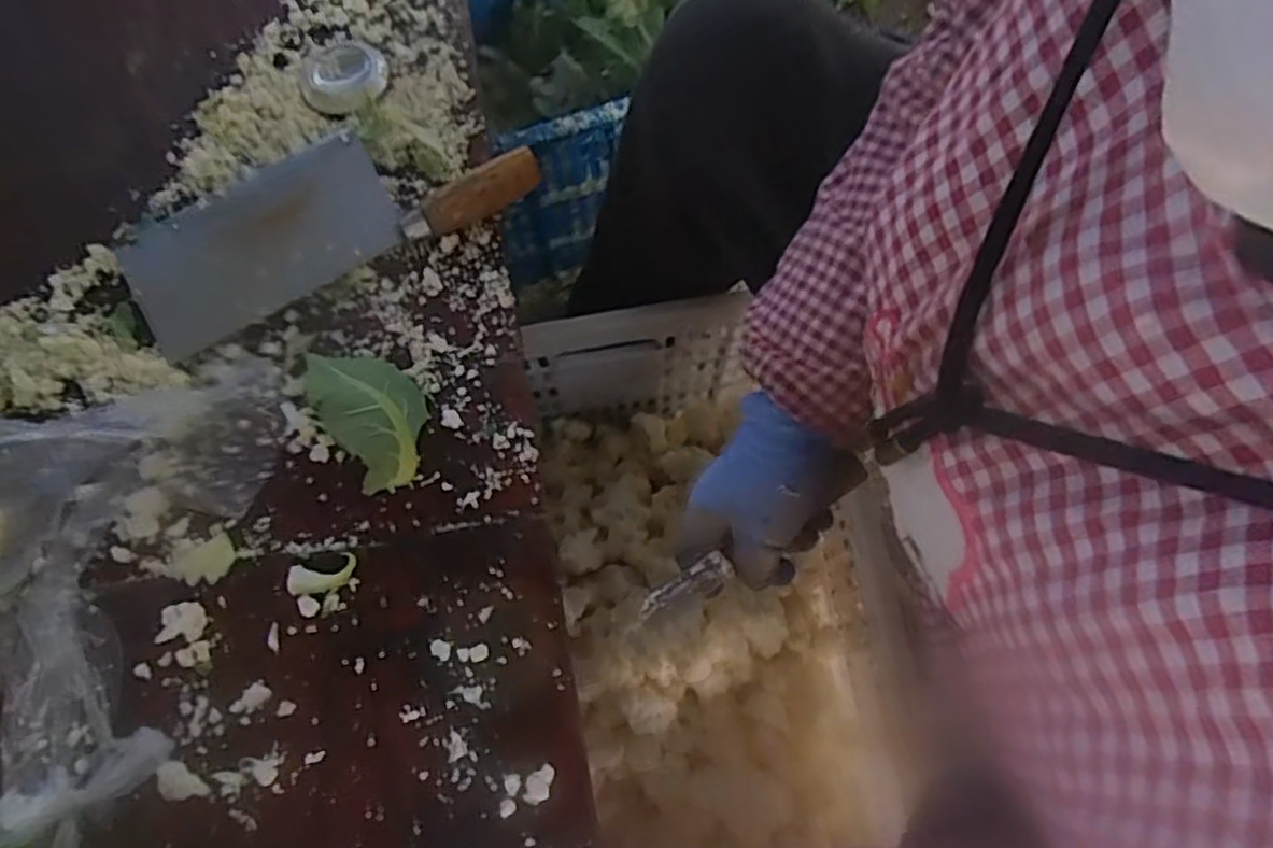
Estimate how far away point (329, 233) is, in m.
0.49
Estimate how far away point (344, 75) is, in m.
0.54
